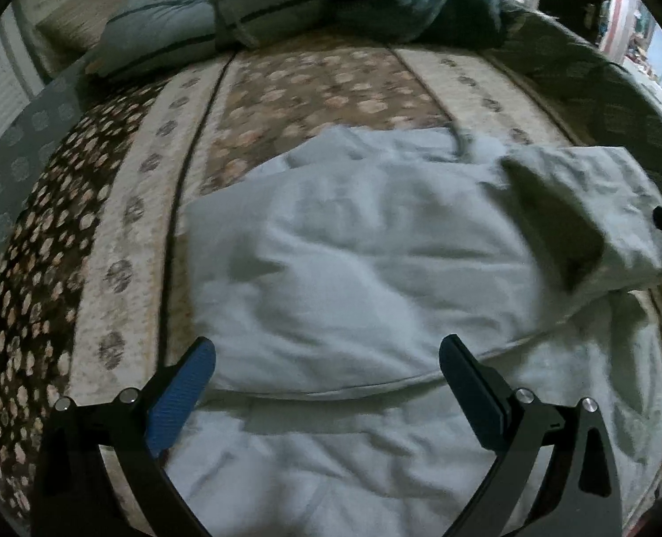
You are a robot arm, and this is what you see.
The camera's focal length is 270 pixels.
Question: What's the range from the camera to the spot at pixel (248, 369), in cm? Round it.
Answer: 16

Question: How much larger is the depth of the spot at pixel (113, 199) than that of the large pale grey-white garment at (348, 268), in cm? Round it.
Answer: 16

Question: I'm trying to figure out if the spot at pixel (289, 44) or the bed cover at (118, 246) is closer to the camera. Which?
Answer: bed cover at (118, 246)

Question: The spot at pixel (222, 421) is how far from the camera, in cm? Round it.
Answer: 17

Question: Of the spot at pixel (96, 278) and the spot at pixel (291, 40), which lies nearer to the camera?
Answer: spot at pixel (96, 278)

